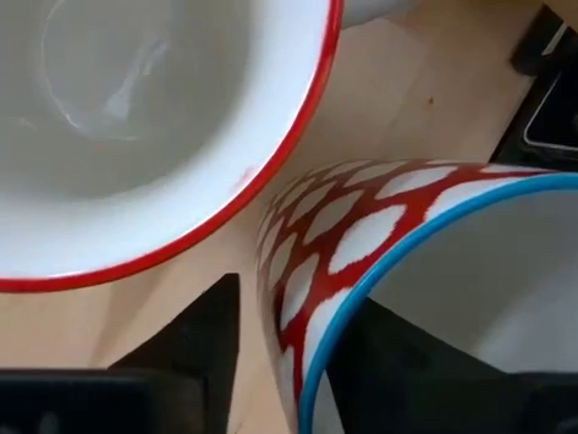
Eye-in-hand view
For alignment with the red-and-white patterned mug @ <359, 239>, is a left correction of the hand required? Reply YES or NO.
Answer:
NO
sideways move needed to align with the red-rimmed white mug @ <77, 126>? A rough figure will do. Tell me briefly.
Answer:
It's 0.07 metres to the left.
For the hand to aim right at the red-rimmed white mug @ <77, 126>, up or down according to its camera? Tell me briefly.
Answer:
In the picture, up.
How much up-down offset separates the red-and-white patterned mug @ <359, 239> from the TCP's approach line in the tool frame? A rough figure will do. Tell me briefly.
Answer:
0.03 metres up in the wrist view.
Tell me the distance from the viewpoint to the red-rimmed white mug @ <77, 126>. A rough figure will do. Tell me briefly.
Answer:
It's 0.15 metres away.
